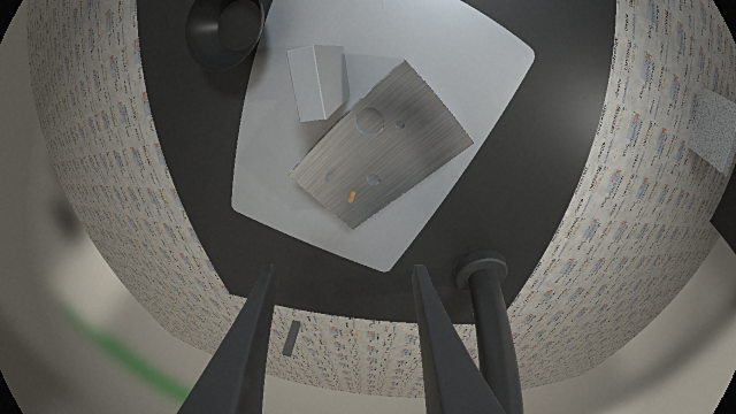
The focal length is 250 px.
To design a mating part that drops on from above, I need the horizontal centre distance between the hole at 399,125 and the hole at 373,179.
around 2.5 inches
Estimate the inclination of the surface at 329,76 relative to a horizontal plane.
around 90 deg
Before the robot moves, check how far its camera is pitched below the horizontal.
around 54 deg
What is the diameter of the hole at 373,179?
around 0.5 inches
